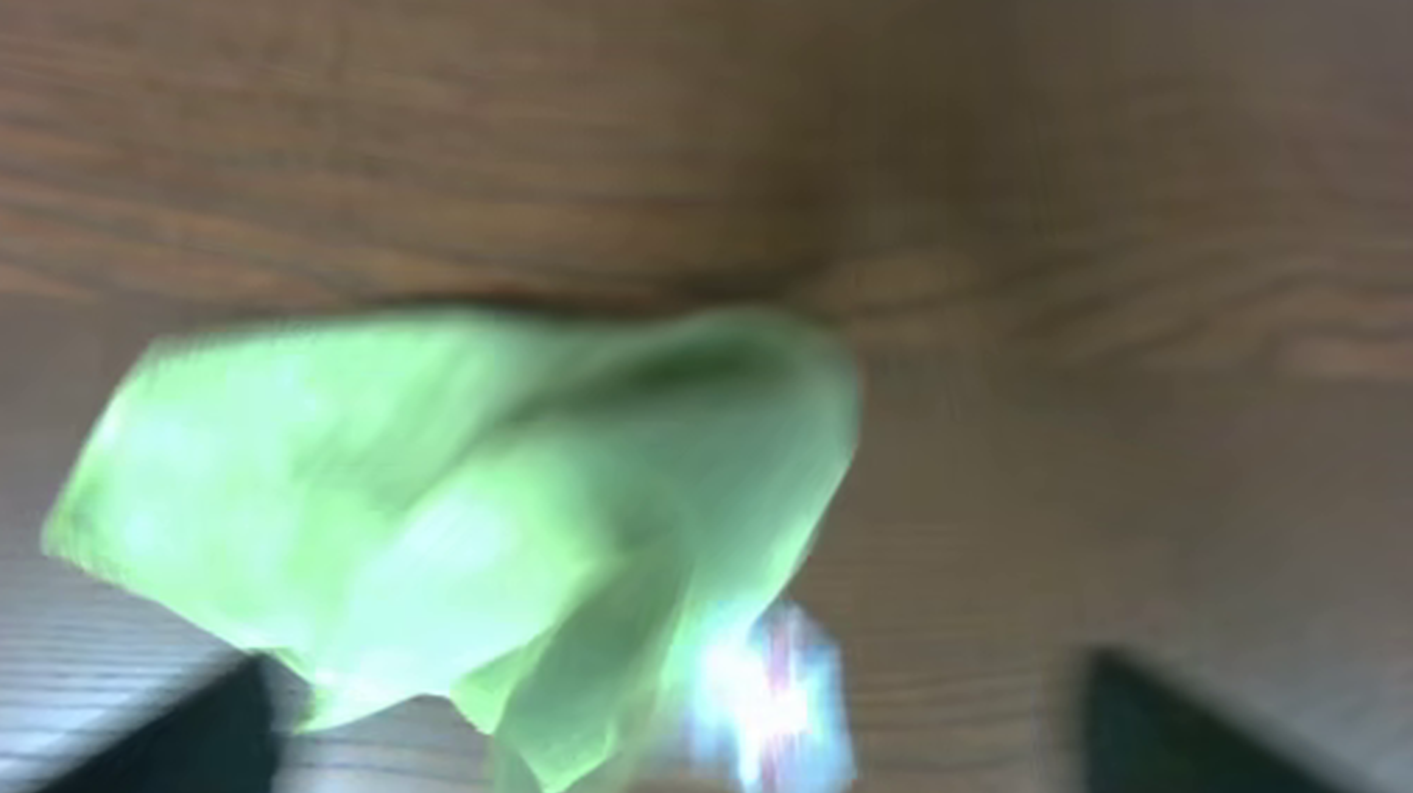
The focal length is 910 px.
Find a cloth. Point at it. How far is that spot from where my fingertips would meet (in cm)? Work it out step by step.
Where the fingertips would meet: pixel (662, 716), depth ≈ 9.5 cm
Cloth: pixel (423, 515), depth ≈ 31.2 cm
Forward = object depth - fingertip depth = 31.2 - 9.5 = 21.7 cm
Right of the fingertips ≈ -8.3 cm
Down from the fingertips ≈ 1.0 cm
Distance = sqrt(forward^2 + right^2 + down^2) = sqrt(21.7^2 + (-8.3)^2 + 1.0^2) = 23.3 cm
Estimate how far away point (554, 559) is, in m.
0.304
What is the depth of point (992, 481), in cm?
36.3
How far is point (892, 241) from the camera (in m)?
0.361
